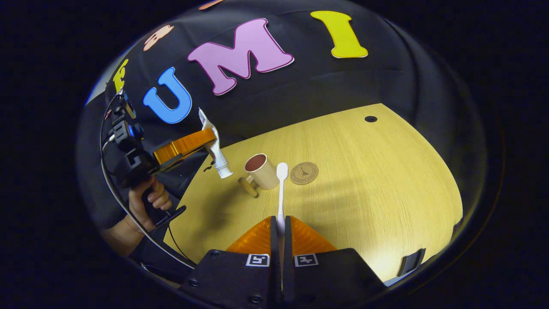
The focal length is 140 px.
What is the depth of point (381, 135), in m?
0.360
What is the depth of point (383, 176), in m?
0.266
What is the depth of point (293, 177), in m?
0.408
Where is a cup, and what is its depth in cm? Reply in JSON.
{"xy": [261, 171], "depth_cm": 35.8}
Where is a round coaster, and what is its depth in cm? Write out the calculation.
Position in the image: (303, 172)
Edge pixels: (290, 180), (317, 167)
Size in pixels = sqrt((317 - 290)^2 + (180 - 167)^2) = 30 px
Actual size ≈ 9.0 cm
Depth = focal length * actual size / size in pixels = 140 * 9.0 / 30 = 42.0 cm
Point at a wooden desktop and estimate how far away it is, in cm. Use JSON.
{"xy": [365, 180], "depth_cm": 28.8}
